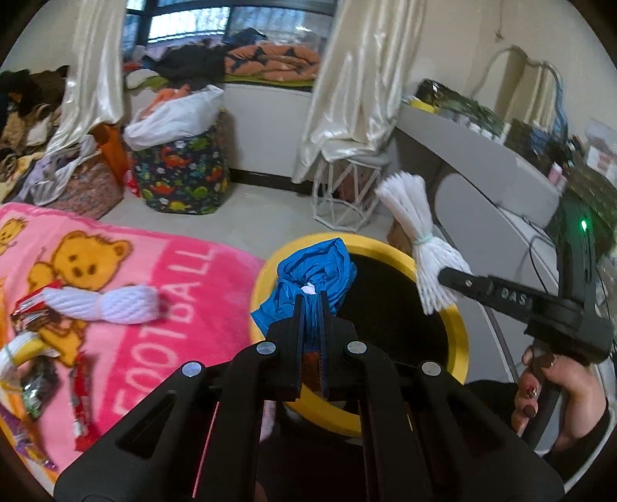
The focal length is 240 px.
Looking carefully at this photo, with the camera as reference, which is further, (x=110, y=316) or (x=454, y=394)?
(x=110, y=316)

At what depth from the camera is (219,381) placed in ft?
0.219

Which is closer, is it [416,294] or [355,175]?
[416,294]

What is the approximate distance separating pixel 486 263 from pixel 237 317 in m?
0.562

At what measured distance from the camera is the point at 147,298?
189mm

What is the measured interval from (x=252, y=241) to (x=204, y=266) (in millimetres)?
836

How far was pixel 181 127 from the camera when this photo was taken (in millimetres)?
799

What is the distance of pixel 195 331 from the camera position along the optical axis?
21.6cm

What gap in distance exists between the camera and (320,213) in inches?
53.25

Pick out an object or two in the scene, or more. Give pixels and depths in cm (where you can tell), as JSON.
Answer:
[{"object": "pink bear blanket", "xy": [144, 347], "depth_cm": 18.1}, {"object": "crumpled blue plastic bag", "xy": [312, 272], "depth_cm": 14.7}, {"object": "white wire stool", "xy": [347, 193]}, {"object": "red wrapper", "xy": [29, 305]}, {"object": "dinosaur-print basket", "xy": [181, 182], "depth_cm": 97.0}, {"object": "white desk", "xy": [482, 155], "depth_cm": 48.8}]

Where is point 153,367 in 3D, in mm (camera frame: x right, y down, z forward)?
(-149, 117, 170)

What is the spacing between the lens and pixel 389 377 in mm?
61

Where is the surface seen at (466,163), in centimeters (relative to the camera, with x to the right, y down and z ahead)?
(47.1, -24.5, 56.2)

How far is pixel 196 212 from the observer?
1122 mm

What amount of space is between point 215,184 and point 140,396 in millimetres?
1124

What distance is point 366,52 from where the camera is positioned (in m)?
0.808

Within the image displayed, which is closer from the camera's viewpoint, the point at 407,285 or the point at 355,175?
the point at 407,285
